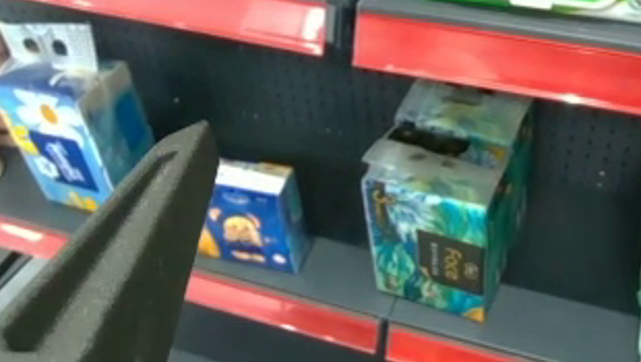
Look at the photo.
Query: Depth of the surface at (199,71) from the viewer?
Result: 98.7cm
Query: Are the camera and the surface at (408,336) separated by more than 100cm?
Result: nope
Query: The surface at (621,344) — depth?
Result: 69.8cm
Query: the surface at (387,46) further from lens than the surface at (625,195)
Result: nope
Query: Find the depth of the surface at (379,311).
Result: 76.3cm
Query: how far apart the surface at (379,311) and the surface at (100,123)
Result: 37.8cm
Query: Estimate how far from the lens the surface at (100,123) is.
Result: 81.9cm
